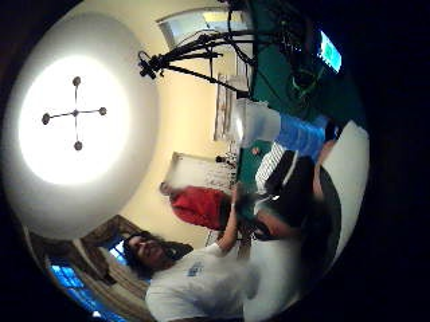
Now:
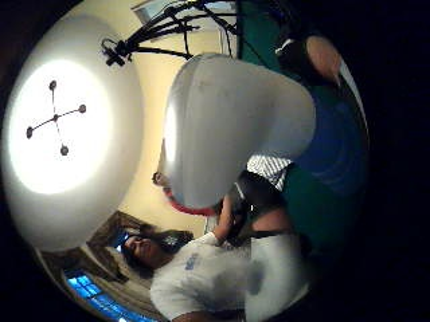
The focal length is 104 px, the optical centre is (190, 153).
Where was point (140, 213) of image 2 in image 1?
[140, 221]
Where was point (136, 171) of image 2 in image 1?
[143, 179]
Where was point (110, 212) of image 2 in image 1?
[110, 215]
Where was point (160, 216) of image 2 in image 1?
[160, 226]
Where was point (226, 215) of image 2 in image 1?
[232, 227]
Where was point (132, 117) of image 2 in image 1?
[147, 127]
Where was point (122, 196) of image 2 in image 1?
[126, 201]
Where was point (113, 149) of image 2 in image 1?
[125, 154]
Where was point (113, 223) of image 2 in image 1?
[111, 226]
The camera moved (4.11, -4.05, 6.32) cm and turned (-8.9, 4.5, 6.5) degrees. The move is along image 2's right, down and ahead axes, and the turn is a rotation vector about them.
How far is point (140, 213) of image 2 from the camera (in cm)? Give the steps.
Same point in image 1: (140, 221)
Lens distortion: too large to triangulate
Estimated depth ≈ 252.4 cm
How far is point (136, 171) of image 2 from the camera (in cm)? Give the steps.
Same point in image 1: (143, 179)
Lens distortion: too large to triangulate
Estimated depth ≈ 341.0 cm
